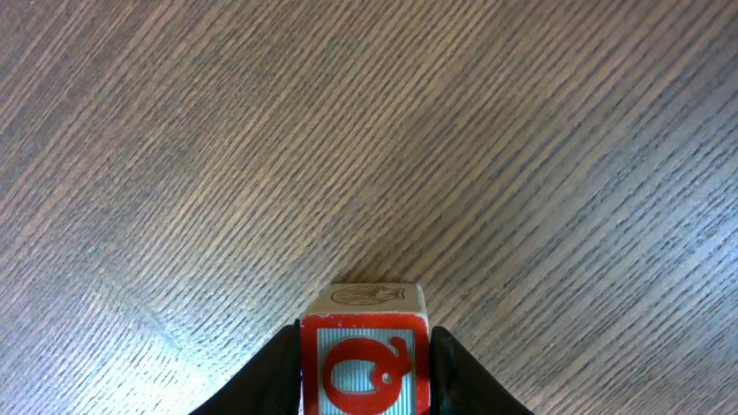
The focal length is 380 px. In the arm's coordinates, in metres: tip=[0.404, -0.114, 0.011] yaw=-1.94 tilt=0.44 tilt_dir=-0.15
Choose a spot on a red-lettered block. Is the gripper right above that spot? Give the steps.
Red-lettered block: pixel (363, 302)
Spot straight below the gripper: (364, 344)
Offset right in the picture ≈ -0.001 m
Offset up in the picture ≈ 0.010 m
Picture right, in the arm's axes = (cos(yaw), sin(yaw)) = (cos(-1.94), sin(-1.94)) = (-0.361, -0.933)
Picture up, in the arm's axes = (-sin(yaw), cos(yaw)) = (0.933, -0.361)
Move = offset right * picture right + offset up * picture up = -0.001 * (-0.361, -0.933) + 0.010 * (0.933, -0.361) = (0.010, -0.003) m
New position = tip + move = (0.404, -0.114) + (0.010, -0.003) = (0.414, -0.117) m
Length of the move = sqrt(0.010^2 + (-0.003)^2) = 0.010 m
Lined up (within 0.02 m)? 0.010 < 0.02, so yes
